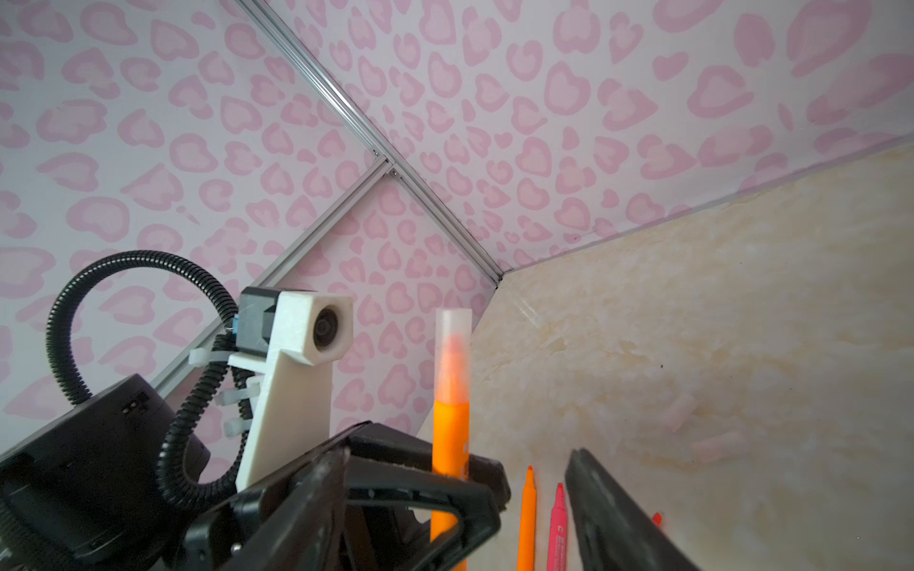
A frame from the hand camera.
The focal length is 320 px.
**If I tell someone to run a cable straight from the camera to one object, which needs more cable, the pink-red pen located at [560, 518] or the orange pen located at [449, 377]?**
The pink-red pen

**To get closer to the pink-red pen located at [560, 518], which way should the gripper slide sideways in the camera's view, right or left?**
Right

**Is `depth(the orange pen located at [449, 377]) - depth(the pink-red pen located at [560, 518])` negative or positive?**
Negative

